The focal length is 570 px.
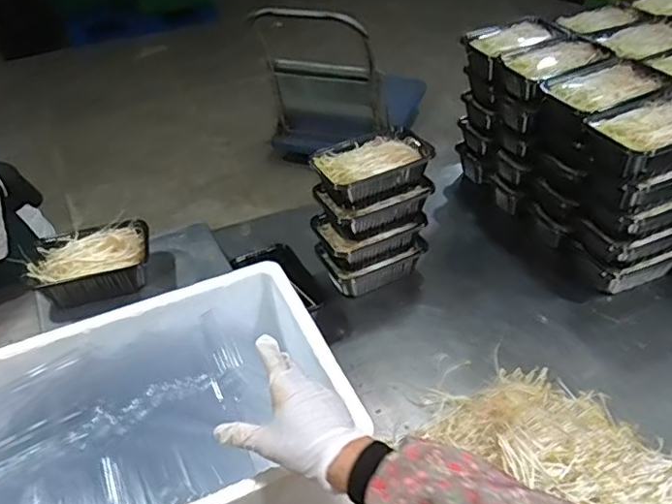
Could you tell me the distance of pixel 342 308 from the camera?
98.3 centimetres

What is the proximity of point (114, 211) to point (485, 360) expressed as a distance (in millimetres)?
2204

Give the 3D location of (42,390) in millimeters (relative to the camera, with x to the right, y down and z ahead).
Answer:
(-366, 172, 692)

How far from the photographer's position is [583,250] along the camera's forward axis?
3.233 ft

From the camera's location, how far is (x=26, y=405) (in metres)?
0.684

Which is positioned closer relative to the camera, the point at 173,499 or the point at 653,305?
the point at 173,499

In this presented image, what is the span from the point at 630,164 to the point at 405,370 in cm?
43.8

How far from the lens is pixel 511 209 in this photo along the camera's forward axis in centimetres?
116.2

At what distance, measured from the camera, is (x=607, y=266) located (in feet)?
3.111

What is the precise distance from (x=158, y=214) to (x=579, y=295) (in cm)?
210.7

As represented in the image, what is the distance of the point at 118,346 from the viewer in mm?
721

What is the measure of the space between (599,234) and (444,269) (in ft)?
0.887

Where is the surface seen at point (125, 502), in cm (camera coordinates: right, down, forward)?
(-21.3, 25.4, 56.1)

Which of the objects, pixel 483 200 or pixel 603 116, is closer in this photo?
pixel 603 116

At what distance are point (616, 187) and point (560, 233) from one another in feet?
0.697

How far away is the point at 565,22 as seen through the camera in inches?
45.97

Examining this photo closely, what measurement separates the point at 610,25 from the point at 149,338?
102.1 centimetres

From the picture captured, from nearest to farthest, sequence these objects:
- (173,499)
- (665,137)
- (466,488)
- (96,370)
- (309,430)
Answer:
(466,488), (309,430), (173,499), (96,370), (665,137)

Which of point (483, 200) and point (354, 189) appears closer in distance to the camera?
point (354, 189)

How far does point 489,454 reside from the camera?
2.252ft

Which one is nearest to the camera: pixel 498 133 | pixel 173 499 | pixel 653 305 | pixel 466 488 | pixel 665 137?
pixel 466 488

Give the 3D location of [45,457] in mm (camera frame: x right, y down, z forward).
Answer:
(-327, 231, 621)

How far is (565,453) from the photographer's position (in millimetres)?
680
